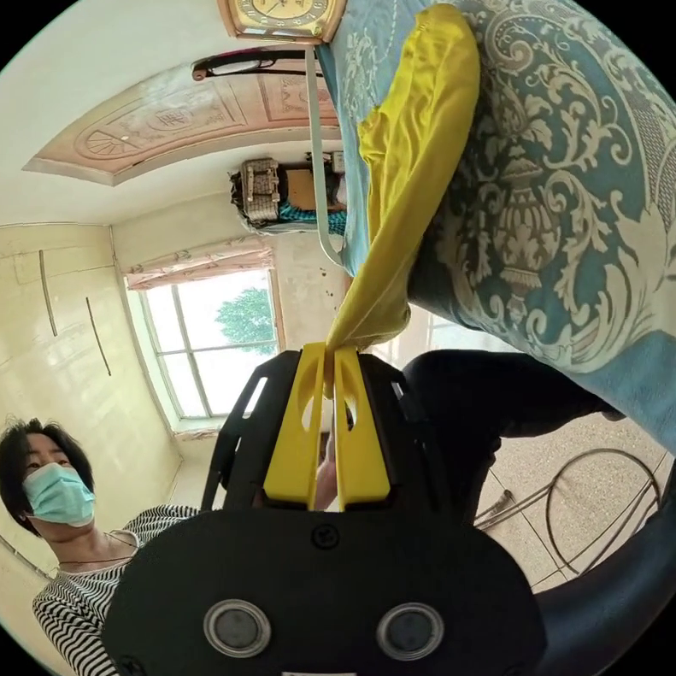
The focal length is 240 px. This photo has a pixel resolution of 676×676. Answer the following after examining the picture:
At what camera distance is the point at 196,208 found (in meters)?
2.239

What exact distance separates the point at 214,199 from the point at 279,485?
9.979 ft

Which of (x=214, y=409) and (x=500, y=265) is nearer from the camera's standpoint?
(x=500, y=265)

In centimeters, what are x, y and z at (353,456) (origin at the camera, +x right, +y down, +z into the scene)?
(0.5, 3.6, 6.7)

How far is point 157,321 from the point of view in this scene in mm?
2852

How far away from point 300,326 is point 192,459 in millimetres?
3052

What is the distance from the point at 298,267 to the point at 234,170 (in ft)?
4.114

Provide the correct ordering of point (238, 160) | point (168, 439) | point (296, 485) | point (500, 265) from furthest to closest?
1. point (168, 439)
2. point (238, 160)
3. point (500, 265)
4. point (296, 485)

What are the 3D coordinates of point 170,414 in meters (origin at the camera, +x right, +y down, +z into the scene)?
(-2.732, 1.212, 3.204)

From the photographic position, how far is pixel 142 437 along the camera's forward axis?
8.175 feet

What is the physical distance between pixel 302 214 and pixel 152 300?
2.485m

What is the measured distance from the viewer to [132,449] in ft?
7.324

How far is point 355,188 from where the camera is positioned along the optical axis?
1.811 ft

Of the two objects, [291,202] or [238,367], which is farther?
[238,367]

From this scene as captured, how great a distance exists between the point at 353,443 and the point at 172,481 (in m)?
4.485

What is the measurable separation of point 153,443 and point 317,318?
3091 mm

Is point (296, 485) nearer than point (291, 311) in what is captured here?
Yes

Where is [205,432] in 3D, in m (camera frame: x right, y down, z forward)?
(-2.044, 1.447, 3.174)

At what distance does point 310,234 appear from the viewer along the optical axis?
2.547 metres

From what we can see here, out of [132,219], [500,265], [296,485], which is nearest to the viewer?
[296,485]

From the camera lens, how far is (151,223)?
2.181m

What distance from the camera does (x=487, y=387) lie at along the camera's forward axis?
233mm

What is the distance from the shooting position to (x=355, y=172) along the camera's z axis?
0.531 m
